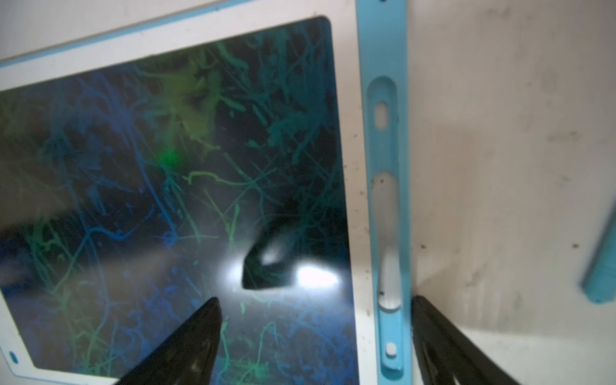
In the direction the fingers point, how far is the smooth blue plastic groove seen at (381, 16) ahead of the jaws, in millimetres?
27 millimetres.
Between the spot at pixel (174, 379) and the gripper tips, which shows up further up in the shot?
The gripper tips.
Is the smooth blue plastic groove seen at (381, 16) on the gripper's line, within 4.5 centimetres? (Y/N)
N.
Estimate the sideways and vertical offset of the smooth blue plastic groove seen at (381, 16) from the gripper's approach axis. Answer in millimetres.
24 millimetres right, then 104 millimetres up.
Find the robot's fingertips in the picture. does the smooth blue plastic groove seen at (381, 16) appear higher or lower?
Higher.
